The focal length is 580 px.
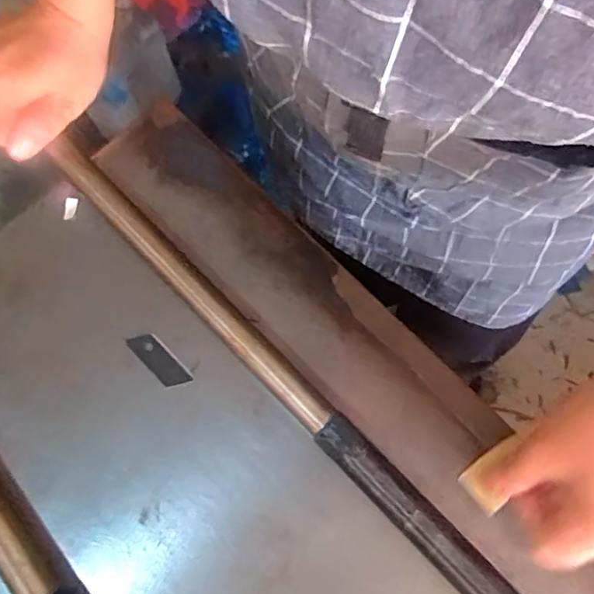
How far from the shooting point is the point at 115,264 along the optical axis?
15.45 inches

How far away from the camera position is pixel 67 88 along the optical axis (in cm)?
39.9

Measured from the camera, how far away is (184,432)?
14.15 inches

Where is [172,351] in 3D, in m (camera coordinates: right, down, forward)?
(-0.080, 0.035, 0.373)

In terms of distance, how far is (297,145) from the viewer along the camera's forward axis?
19.28 inches

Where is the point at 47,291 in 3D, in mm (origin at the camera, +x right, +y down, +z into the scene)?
(-165, -3, 385)

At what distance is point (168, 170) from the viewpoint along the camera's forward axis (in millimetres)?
416

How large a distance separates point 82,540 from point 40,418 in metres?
0.08

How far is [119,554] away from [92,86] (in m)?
0.31

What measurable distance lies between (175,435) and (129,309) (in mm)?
90

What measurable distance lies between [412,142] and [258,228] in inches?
4.61

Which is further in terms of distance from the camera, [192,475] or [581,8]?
[192,475]

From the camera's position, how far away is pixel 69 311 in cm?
38.2

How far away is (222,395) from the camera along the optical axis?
36.5cm

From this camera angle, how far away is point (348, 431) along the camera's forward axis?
1.102 feet

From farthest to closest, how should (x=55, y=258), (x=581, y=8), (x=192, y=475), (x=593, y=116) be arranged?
(x=55, y=258)
(x=192, y=475)
(x=593, y=116)
(x=581, y=8)

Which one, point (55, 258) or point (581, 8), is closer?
point (581, 8)

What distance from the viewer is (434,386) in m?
0.36

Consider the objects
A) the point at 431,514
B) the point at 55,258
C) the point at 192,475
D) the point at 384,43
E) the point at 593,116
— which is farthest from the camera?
the point at 55,258

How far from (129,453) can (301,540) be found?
0.383 feet

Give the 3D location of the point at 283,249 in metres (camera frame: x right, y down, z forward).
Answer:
(-0.009, -0.032, 0.395)

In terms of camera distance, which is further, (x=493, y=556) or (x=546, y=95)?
(x=493, y=556)

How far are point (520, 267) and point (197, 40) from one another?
3.737ft
